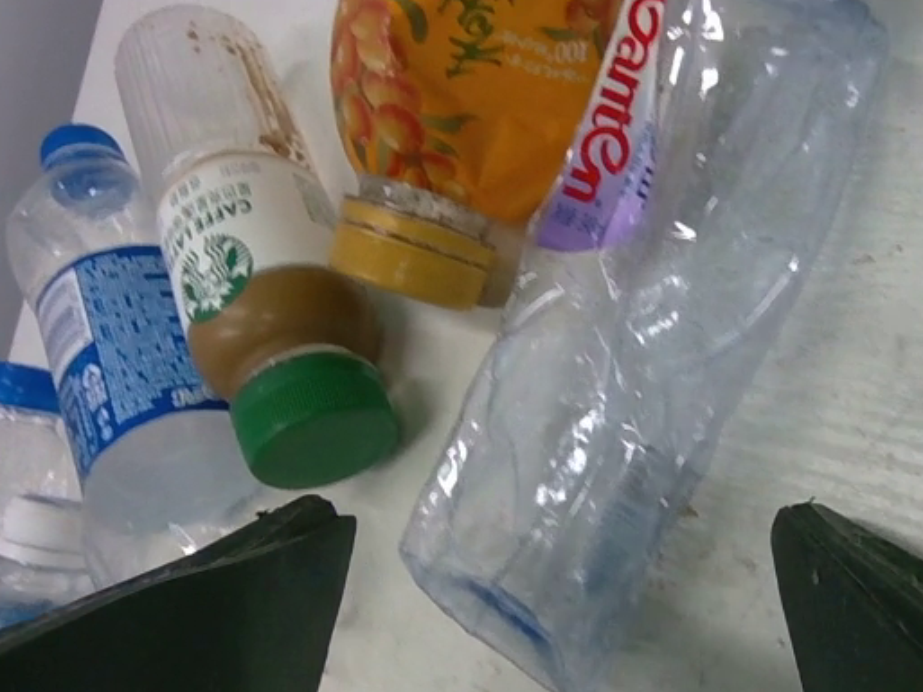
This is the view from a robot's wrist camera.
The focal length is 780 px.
If the green cap at x=313, y=417 were knocked directly away from the crushed orange-labelled bottle at x=466, y=63, would it slide toward the left or right edge of the picture?
Answer:
Left
Which is nearer to bumping into the bottom border of the picture: the green cap at x=313, y=417 or the crushed orange-labelled bottle at x=466, y=63?
Answer:
The green cap
Which of the crushed orange-labelled bottle at x=466, y=63 or the green cap at x=313, y=417 leaves more empty space between itself and the top of the image?
Answer:
The green cap
Would a robot that believes the crushed orange-labelled bottle at x=466, y=63 is further right than the green cap at x=313, y=417 in this view be mistaken?
Answer:
No
